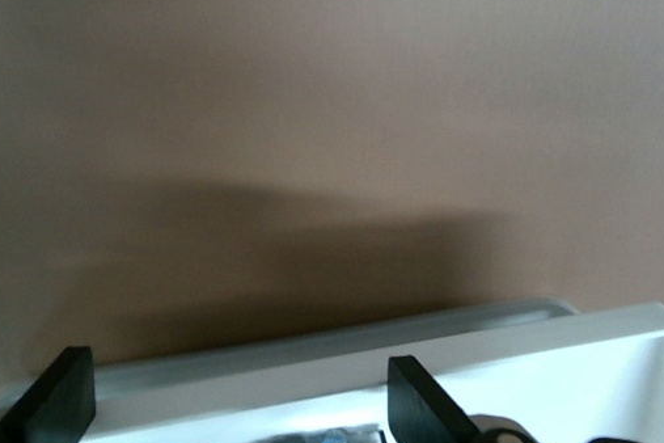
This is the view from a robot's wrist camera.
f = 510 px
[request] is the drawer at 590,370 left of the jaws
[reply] No.
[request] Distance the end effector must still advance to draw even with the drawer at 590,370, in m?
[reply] Around 0.027 m to go.
